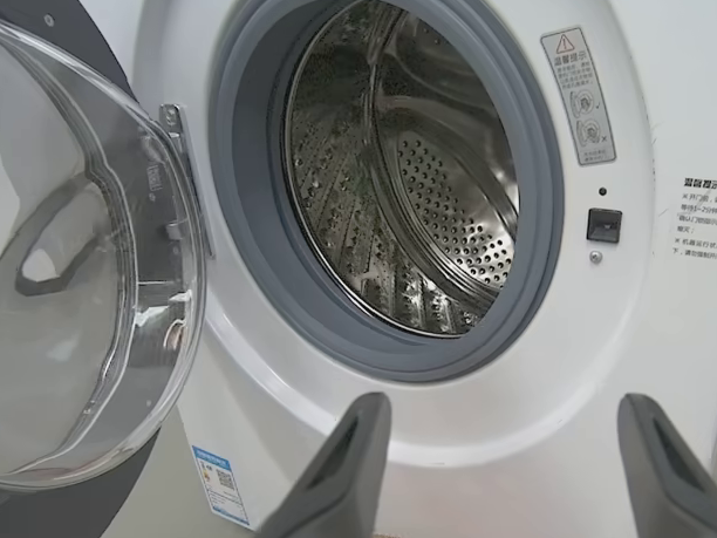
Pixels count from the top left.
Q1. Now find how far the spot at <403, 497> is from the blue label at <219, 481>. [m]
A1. 0.301

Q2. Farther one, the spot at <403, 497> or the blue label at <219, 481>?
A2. blue label at <219, 481>

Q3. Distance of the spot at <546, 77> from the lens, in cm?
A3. 36.4

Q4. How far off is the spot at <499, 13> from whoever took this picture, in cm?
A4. 37.3

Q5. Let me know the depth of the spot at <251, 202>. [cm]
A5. 58.2

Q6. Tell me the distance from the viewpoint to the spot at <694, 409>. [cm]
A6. 33.8

